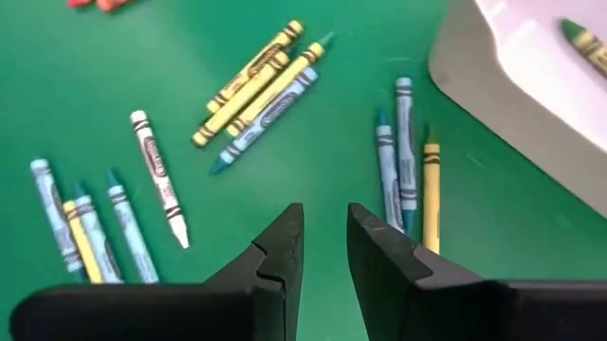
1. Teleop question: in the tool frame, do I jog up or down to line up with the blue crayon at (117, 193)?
Down.
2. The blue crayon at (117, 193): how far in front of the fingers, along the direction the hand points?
About 8.1 centimetres.
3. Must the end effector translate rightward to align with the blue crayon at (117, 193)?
No.
